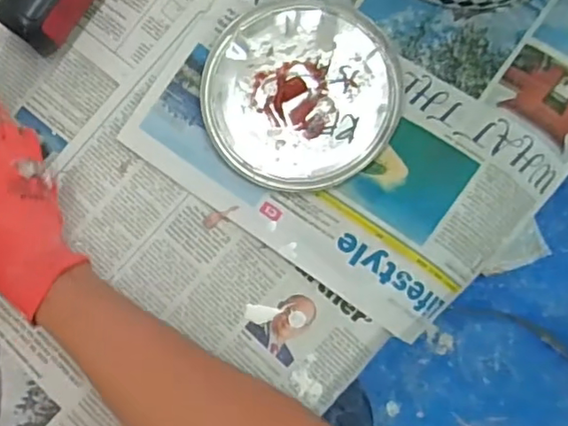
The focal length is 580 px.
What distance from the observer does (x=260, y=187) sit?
0.467 meters

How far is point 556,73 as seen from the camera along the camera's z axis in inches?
18.95

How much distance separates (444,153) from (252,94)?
0.508 ft

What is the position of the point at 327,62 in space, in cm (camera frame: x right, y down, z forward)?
(3.0, -12.1, 48.0)

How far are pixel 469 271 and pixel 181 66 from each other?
0.933 ft

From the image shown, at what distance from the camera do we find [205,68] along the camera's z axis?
47.0 cm

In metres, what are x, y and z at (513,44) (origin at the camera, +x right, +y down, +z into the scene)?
(0.168, -0.129, 0.489)

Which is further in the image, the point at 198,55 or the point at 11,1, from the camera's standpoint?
the point at 198,55

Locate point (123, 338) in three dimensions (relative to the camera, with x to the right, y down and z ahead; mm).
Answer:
(-105, 81, 359)

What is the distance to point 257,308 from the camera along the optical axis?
0.464m

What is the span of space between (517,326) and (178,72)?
1134 mm

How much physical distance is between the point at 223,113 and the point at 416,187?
160mm

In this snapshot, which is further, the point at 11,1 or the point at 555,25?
the point at 555,25

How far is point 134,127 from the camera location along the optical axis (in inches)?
18.34

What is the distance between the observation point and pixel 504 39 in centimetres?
49.0

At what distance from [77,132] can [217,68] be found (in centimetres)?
12.9

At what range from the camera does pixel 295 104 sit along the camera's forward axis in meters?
0.473

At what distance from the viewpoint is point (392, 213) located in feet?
1.548

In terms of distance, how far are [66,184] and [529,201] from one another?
369 mm

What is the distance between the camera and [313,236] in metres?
0.467
